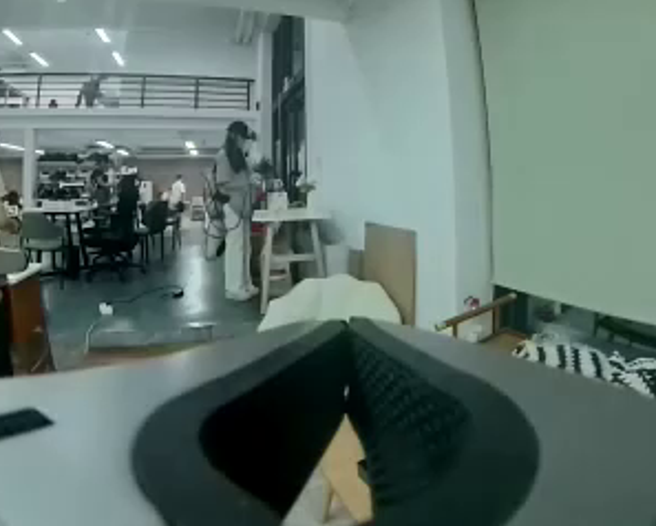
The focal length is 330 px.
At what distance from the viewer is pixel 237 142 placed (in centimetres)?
279.4

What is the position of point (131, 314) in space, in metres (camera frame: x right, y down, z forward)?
(-1.601, 0.486, 2.656)

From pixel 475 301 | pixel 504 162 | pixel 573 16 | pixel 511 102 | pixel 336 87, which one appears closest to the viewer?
pixel 573 16

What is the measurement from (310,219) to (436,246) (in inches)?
45.83

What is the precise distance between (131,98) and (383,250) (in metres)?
5.068

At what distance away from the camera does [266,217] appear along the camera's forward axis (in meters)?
2.551

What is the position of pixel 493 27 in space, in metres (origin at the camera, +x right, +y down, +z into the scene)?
(0.818, -1.108, 1.242)

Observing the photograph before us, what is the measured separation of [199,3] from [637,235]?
2927 millimetres

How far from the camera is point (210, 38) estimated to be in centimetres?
456.1

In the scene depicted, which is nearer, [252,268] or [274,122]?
[252,268]

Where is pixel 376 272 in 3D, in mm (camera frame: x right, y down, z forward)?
(335, 75, 2355)

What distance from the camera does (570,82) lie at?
3.251ft

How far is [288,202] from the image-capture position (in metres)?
3.124

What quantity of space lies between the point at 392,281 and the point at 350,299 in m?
0.309

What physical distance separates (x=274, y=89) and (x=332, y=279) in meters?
3.854

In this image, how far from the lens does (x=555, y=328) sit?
1.830 metres

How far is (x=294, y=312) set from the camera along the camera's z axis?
230.6cm

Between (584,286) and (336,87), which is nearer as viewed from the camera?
(584,286)

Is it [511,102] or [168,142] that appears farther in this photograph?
[168,142]

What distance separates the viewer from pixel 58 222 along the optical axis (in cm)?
329.8

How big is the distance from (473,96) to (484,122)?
0.148 m

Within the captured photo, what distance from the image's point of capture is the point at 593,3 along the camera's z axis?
0.776 metres

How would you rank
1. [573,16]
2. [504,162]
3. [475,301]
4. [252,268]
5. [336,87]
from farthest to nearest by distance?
[252,268], [336,87], [475,301], [504,162], [573,16]
